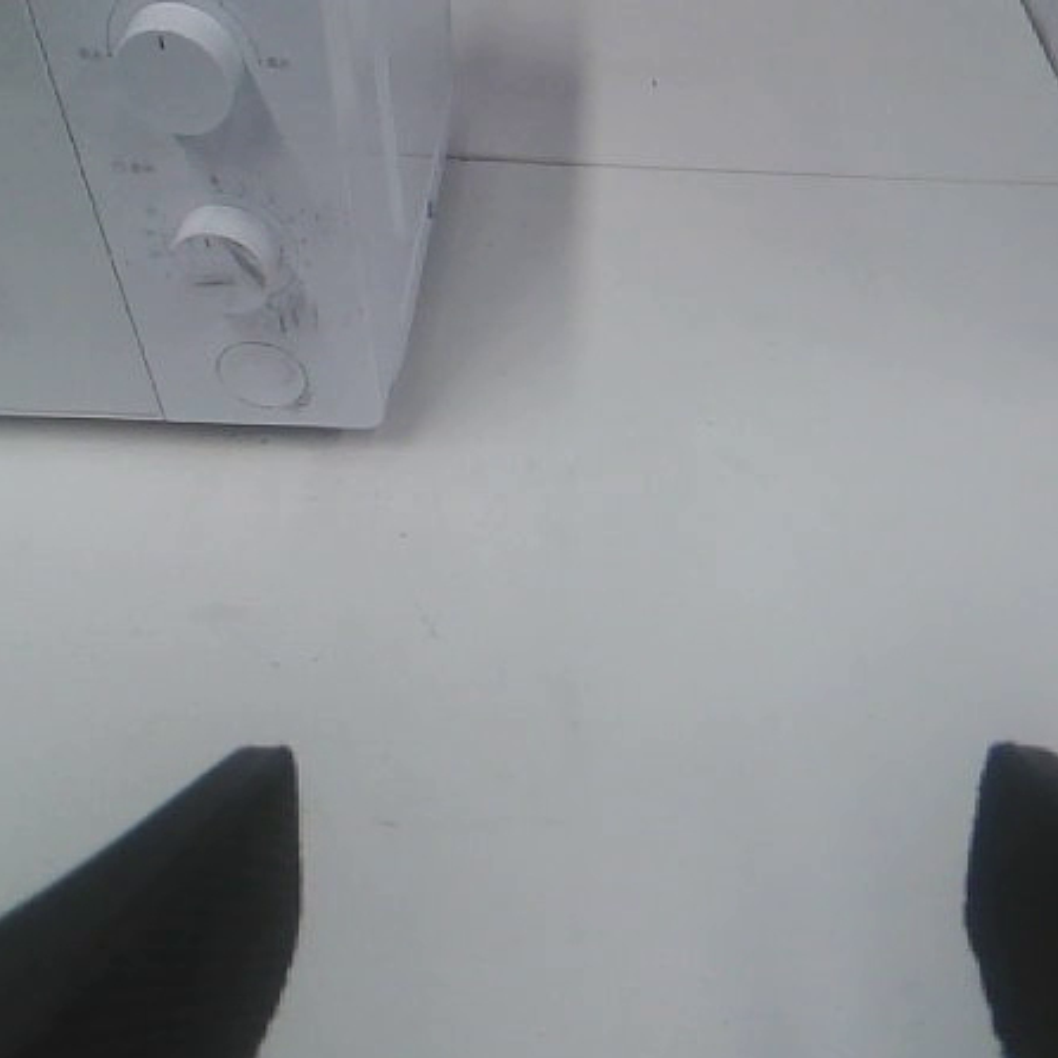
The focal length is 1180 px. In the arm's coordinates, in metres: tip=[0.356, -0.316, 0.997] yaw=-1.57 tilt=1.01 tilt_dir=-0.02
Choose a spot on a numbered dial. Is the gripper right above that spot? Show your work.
Numbered dial: at (226, 247)
Where the gripper would land: below the image
Offset right in the image ≈ -0.135 m
Offset up in the image ≈ 0.290 m
Image right, in the arm's axes = (cos(yaw), sin(yaw)) = (cos(-1.57), sin(-1.57)) = (0.001, -1.000)
Image up, in the arm's axes = (-sin(yaw), cos(yaw)) = (1.000, 0.001)
Move = offset right × image right + offset up × image up = -0.135 × (0.001, -1.000) + 0.290 × (1.000, 0.001) = (0.290, 0.135) m
New position = tip + move = (0.356, -0.316) + (0.290, 0.135) = (0.646, -0.181) m
Length of the move = √(0.290² + 0.135²) = 0.320 m
Lined up (within 0.02 m)? 0.320 ≥ 0.02, so no
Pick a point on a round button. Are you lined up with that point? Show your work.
Round button: at (257, 373)
Where the gripper would land: below the image
Offset right in the image ≈ -0.140 m
Offset up in the image ≈ 0.300 m
Image right, in the arm's axes = (cos(yaw), sin(yaw)) = (cos(-1.57), sin(-1.57)) = (0.001, -1.000)
Image up, in the arm's axes = (-sin(yaw), cos(yaw)) = (1.000, 0.001)
Move = offset right × image right + offset up × image up = -0.140 × (0.001, -1.000) + 0.300 × (1.000, 0.001) = (0.300, 0.140) m
New position = tip + move = (0.356, -0.316) + (0.300, 0.140) = (0.656, -0.176) m
Length of the move = √(0.300² + 0.140²) = 0.331 m
Lined up (within 0.02 m)? 0.331 ≥ 0.02, so no
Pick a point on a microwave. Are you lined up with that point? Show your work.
Microwave: at (157, 212)
Where the gripper would land: below the image
Offset right in the image ≈ -0.162 m
Offset up in the image ≈ 0.307 m
Image right, in the arm's axes = (cos(yaw), sin(yaw)) = (cos(-1.57), sin(-1.57)) = (0.001, -1.000)
Image up, in the arm's axes = (-sin(yaw), cos(yaw)) = (1.000, 0.001)
Move = offset right × image right + offset up × image up = -0.162 × (0.001, -1.000) + 0.307 × (1.000, 0.001) = (0.307, 0.162) m
New position = tip + move = (0.356, -0.316) + (0.307, 0.162) = (0.663, -0.154) m
Length of the move = √(0.307² + 0.162²) = 0.347 m
Lined up (within 0.02 m)? 0.347 ≥ 0.02, so no
